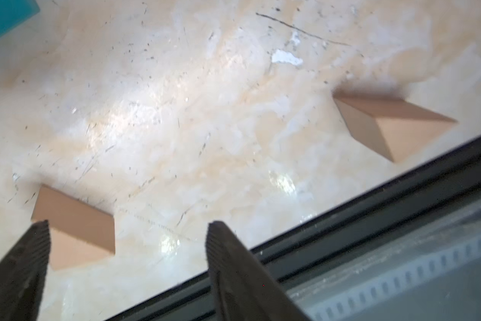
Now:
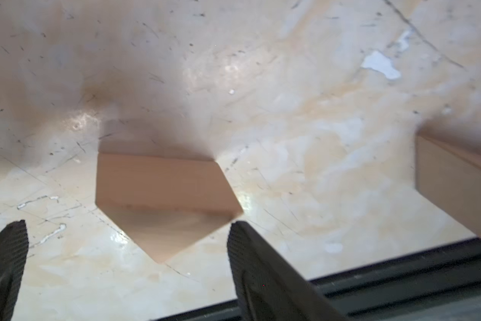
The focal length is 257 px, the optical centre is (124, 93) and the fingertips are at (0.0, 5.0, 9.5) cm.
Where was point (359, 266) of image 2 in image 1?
[334, 207]
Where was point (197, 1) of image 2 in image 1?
[146, 51]
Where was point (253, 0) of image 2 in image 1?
[182, 41]
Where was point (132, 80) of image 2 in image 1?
[118, 108]
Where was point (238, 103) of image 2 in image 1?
[194, 106]
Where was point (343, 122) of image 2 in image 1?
[274, 101]
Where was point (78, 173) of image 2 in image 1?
[96, 178]
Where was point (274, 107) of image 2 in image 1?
[219, 103]
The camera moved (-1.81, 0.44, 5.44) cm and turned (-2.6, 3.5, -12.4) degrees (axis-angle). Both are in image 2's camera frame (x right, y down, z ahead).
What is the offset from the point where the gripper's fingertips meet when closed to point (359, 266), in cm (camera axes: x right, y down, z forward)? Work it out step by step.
In image 1: (334, 207)
Lens distortion: small
Corrected for the turn = (334, 207) rotated by (2.6, -3.5, 12.4) degrees = (279, 227)
Parallax in x = 279 - 359 = -80 px
Pixels from centre = 279 - 124 = 155 px
Depth = (focal length · move right - pixels from centre · move ahead) / parallax = (257 · (-1.81) - 155 · 5.44) / (-80) = (-465.17 - 843.2) / (-80) = -1308.37 / (-80) = 16.4 cm
Right of the camera ≈ 15.0 cm
Down from the camera ≈ 10.4 cm
Offset = (right, down, depth) - fingertips = (15.0, 10.4, 16.4) - (0.0, 5.0, 9.5) = (15.0, 5.4, 6.9) cm
Between the fingers? no
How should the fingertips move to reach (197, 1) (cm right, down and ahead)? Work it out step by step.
In image 1: (146, 51)
Lens distortion: small
Corrected for the turn = (146, 51) rotated by (2.6, -3.5, 12.4) degrees = (140, 43)
Parallax in x = 140 - 197 = -57 px
Pixels from centre = 140 - 124 = 16 px
Depth = (focal length · move right - pixels from centre · move ahead) / parallax = (257 · (-1.81) - 16 · 5.44) / (-57) = (-465.17 - 87.04) / (-57) = -552.21 / (-57) = 9.7 cm
Right of the camera ≈ 2.7 cm
Down from the camera ≈ -3.2 cm
Offset = (right, down, depth) - fingertips = (2.7, -3.2, 9.7) - (0.0, 5.0, 9.5) = (2.7, -8.2, 0.2) cm
Between the fingers? no
